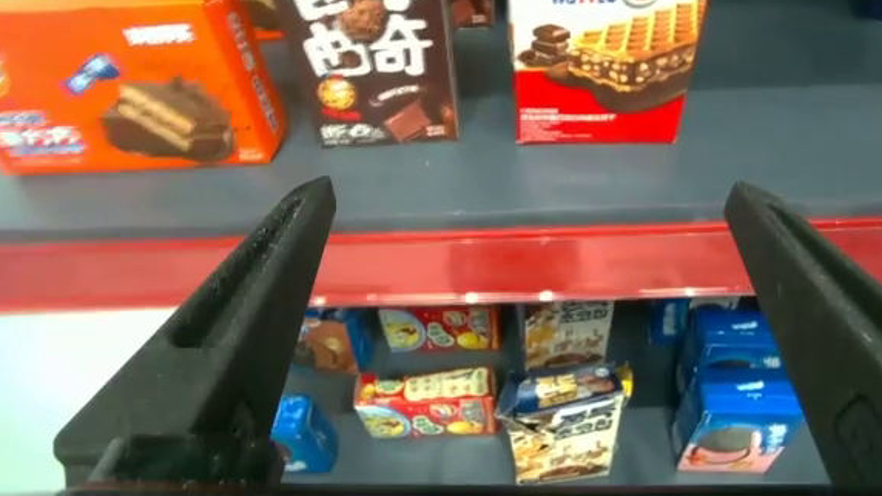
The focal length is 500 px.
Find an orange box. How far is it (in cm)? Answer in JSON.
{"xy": [128, 79], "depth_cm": 26.2}
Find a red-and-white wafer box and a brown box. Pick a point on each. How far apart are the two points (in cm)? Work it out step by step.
Red-and-white wafer box: pixel (606, 42), depth ~ 26.0 cm
Brown box: pixel (377, 42), depth ~ 26.7 cm
Offset in the image plane ~ 12.1 cm
Depth offset = 26.7 - 26.0 = 0.7 cm
Distance = sqrt(offset in the image plane**2 + depth offset**2) = sqrt(12.1**2 + 0.7**2) = 12.1 cm
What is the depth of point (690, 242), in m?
0.255
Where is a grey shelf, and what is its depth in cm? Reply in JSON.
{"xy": [799, 142], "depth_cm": 28.8}
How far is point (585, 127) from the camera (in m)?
0.292
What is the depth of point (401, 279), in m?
0.257
